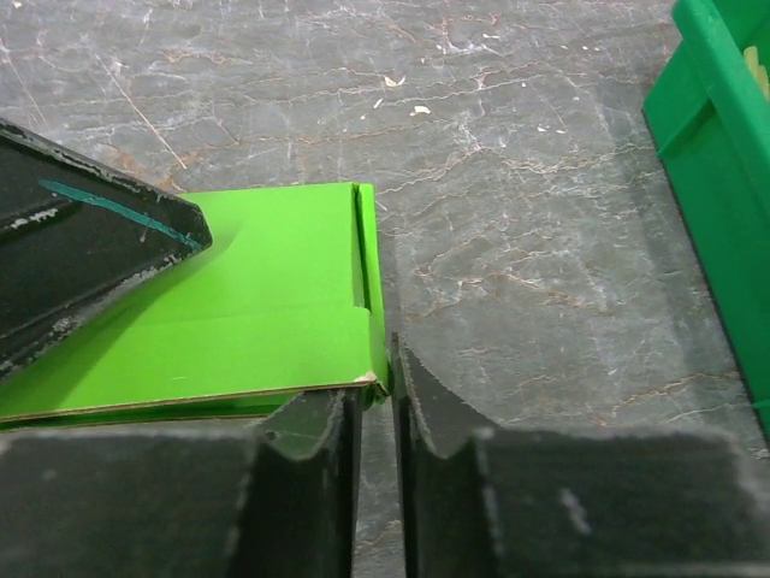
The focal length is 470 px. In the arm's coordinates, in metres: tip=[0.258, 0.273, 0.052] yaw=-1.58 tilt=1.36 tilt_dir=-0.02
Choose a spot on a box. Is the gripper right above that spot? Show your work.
Box: pixel (271, 316)
Going straight down, the gripper lands at: (371, 382)
Error right in the image ≈ -0.028 m
Error up in the image ≈ -0.004 m
Image right, in the arm's axes = (cos(yaw), sin(yaw)) = (cos(-1.58), sin(-1.58)) = (-0.009, -1.000)
Image up, in the arm's axes = (-sin(yaw), cos(yaw)) = (1.000, -0.009)
Move = error right * image right + error up * image up = -0.028 * (-0.009, -1.000) + (-0.004) * (1.000, -0.009) = (-0.004, 0.028) m
Target = tip + move = (0.258, 0.273) + (-0.004, 0.028) = (0.254, 0.301) m
Length of the move = sqrt((-0.004)^2 + 0.028^2) = 0.028 m
Lined up (within 0.02 m)? 0.028 >= 0.02, so no
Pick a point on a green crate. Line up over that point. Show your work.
Green crate: pixel (706, 108)
Going straight down, the gripper lands at: (371, 382)
Error right in the image ≈ 0.142 m
Error up in the image ≈ 0.107 m
Image right, in the arm's axes = (cos(yaw), sin(yaw)) = (cos(-1.58), sin(-1.58)) = (-0.009, -1.000)
Image up, in the arm's axes = (-sin(yaw), cos(yaw)) = (1.000, -0.009)
Move = error right * image right + error up * image up = 0.142 * (-0.009, -1.000) + 0.107 * (1.000, -0.009) = (0.106, -0.143) m
Target = tip + move = (0.258, 0.273) + (0.106, -0.143) = (0.364, 0.130) m
Length of the move = sqrt(0.106^2 + (-0.143)^2) = 0.178 m
Lined up before the move (within 0.02 m)? 0.178 >= 0.02, so no
